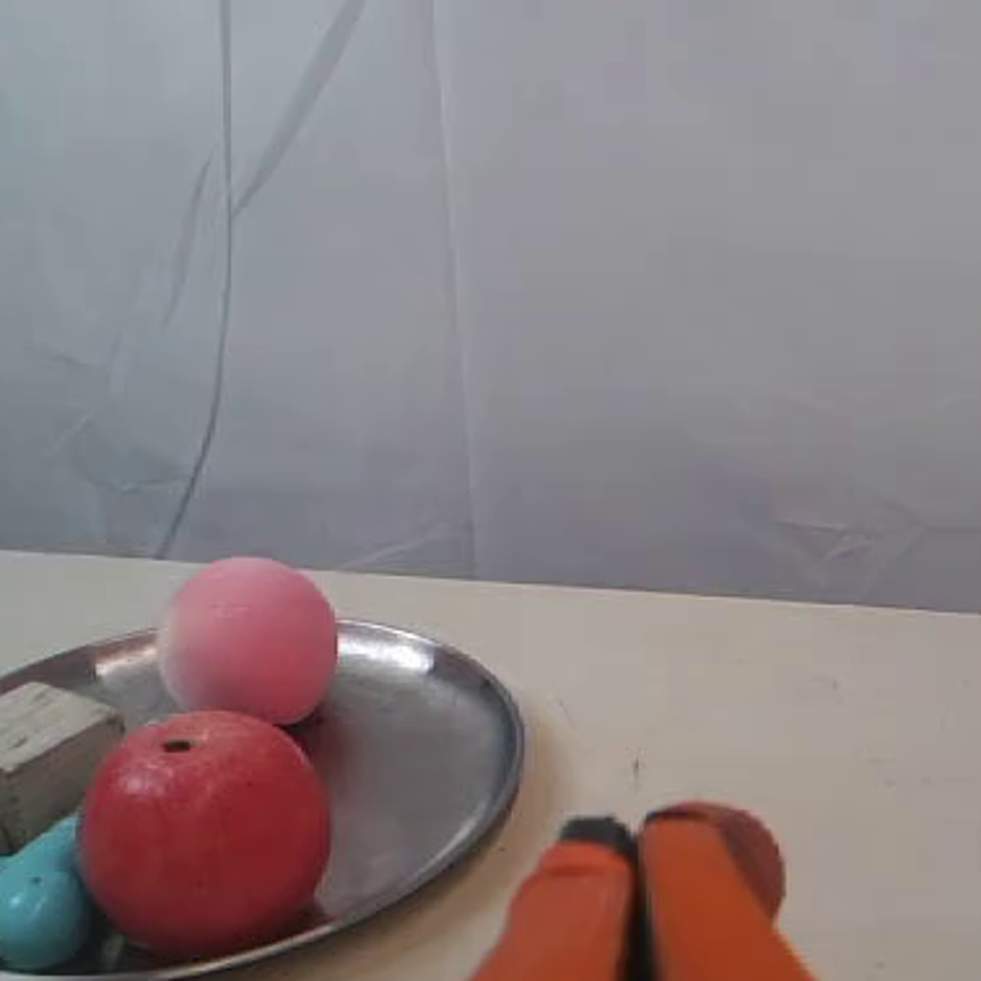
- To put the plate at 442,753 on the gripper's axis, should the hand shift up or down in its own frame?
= Down
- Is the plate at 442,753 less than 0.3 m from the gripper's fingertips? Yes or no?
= No
